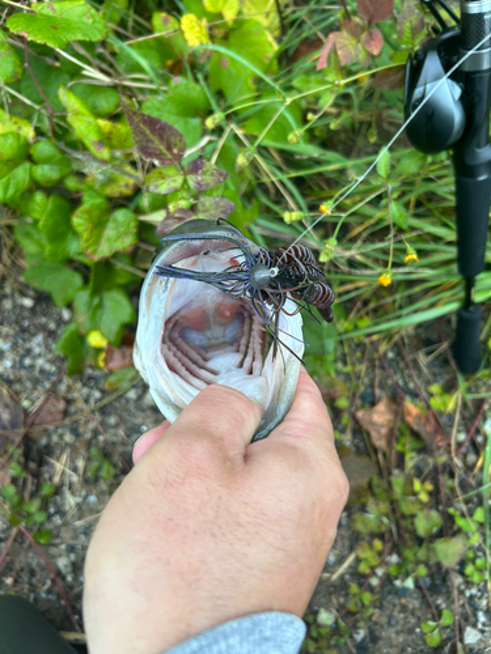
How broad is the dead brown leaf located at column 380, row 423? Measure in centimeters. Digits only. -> 3.8
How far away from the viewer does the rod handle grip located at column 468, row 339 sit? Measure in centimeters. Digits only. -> 43.2
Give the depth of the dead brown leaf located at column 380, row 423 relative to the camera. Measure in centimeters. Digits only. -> 45.4
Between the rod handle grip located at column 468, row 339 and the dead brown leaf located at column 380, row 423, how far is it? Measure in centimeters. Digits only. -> 8.8
